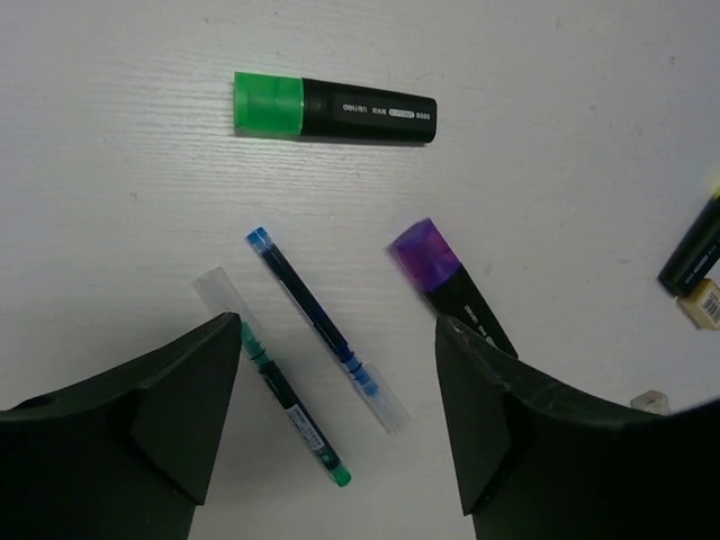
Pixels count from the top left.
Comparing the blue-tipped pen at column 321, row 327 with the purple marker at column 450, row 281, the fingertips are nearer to the blue-tipped pen.
